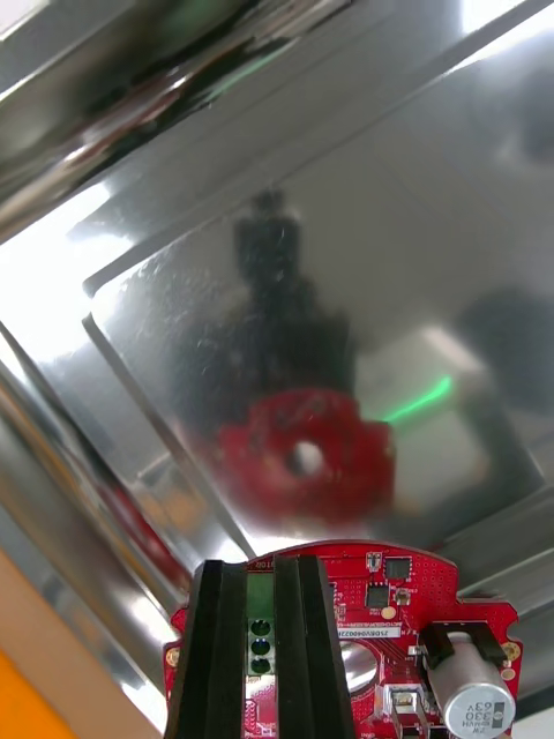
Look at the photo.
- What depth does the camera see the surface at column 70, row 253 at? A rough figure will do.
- Roughly 6 in.
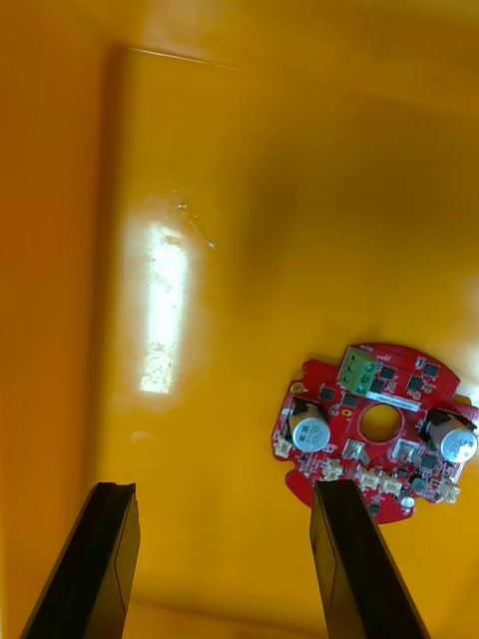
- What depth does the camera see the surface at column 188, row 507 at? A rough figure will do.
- Roughly 8 in.
